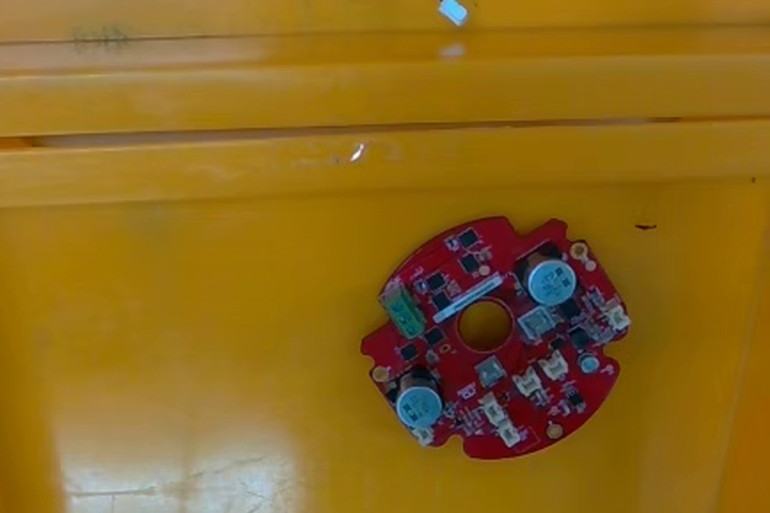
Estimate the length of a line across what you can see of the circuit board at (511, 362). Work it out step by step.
True span: about 9.1 cm
Edges: (435, 237), (558, 440)
Apparent span = sqrt((558 - 435)^2 + (440 - 237)^2) = 237 px
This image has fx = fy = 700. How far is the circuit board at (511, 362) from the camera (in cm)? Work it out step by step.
Depth = focal length * true span / apparent span = 700 * 9.1 / 237 = 26.9 cm
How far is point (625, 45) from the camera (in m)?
0.213
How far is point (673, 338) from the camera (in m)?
0.267
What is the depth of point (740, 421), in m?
0.277
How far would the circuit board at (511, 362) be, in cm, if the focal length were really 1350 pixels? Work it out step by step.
Depth = focal length * true span / apparent span = 1350 * 9.1 / 237 = 51.8 cm
